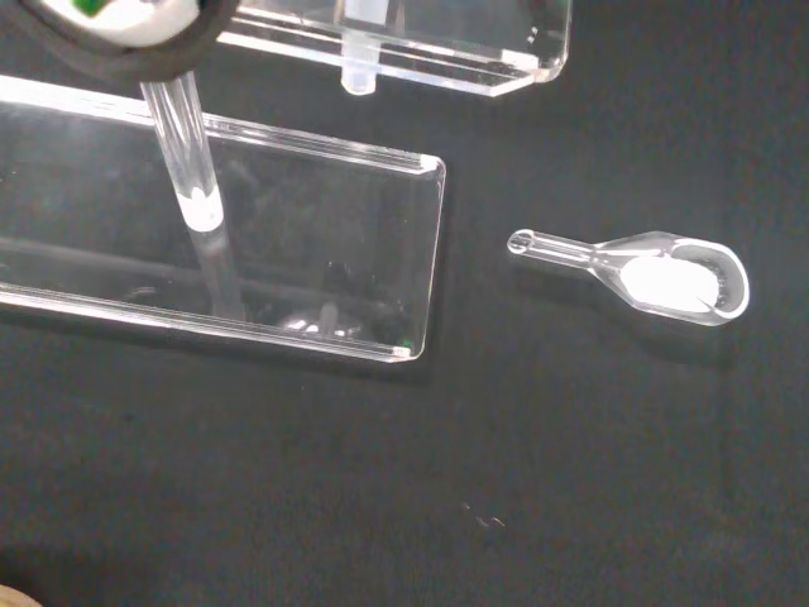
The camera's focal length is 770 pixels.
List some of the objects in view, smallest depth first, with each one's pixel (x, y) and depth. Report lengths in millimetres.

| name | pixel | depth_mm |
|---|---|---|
| clear plastic tray | [479, 47] | 153 |
| translucent plastic tube | [175, 105] | 239 |
| clear plastic tray | [326, 244] | 333 |
| clear plastic scoop | [692, 280] | 342 |

